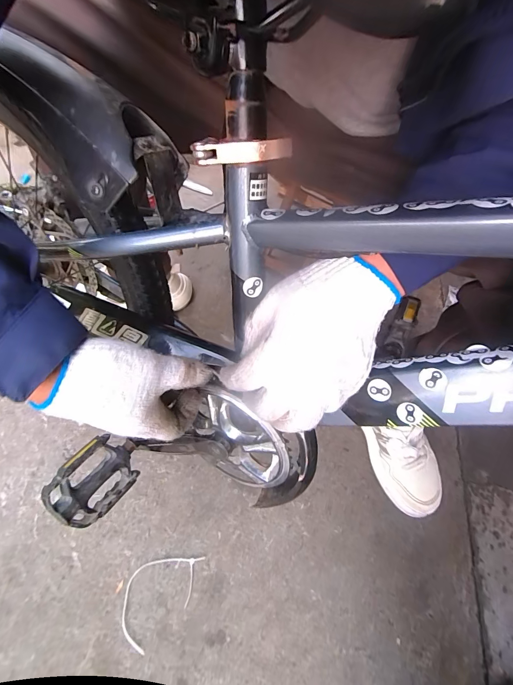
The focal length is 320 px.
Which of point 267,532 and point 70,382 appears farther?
point 267,532

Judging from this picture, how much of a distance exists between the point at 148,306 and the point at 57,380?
15.4 centimetres

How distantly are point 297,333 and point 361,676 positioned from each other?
58.9 cm

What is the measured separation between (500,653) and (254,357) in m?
0.656

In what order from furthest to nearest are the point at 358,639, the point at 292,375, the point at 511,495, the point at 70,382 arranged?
the point at 511,495, the point at 358,639, the point at 292,375, the point at 70,382

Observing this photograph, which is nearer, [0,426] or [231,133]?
[231,133]

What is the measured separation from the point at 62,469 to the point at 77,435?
0.319m

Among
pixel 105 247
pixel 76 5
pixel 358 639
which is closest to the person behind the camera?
pixel 105 247

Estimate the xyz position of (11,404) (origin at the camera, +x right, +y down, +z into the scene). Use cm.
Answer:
(-51.2, 13.0, 66.6)

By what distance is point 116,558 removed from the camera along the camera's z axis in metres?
0.558

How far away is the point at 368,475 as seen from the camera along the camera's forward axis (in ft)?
1.980

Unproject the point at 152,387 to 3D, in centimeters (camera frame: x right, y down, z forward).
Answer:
(-8.5, 3.7, 25.9)

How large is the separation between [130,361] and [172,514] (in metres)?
0.455

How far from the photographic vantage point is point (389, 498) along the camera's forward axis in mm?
581

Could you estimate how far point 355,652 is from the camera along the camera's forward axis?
50.3 cm

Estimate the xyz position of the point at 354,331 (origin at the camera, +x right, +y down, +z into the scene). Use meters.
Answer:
(0.076, -0.008, 0.247)

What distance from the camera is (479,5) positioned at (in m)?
0.141

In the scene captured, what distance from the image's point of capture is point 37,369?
0.678 ft

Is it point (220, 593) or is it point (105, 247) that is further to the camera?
point (220, 593)

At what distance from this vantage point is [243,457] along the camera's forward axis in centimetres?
34.8

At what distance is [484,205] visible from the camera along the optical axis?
18.4 centimetres

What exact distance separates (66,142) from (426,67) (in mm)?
267

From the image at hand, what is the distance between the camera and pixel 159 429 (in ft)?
0.928
